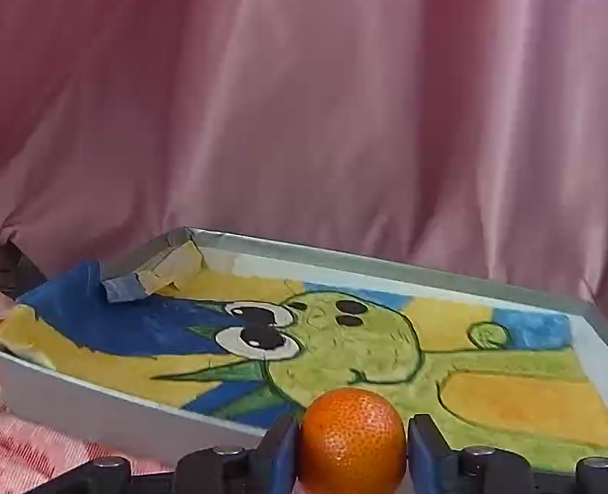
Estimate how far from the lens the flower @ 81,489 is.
No flower in view, so I can't say.

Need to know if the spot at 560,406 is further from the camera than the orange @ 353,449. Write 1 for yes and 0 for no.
1

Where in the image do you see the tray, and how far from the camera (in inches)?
92,400, 8.6 inches

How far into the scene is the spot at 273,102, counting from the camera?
The camera is 16.6 inches from the spot at 273,102.

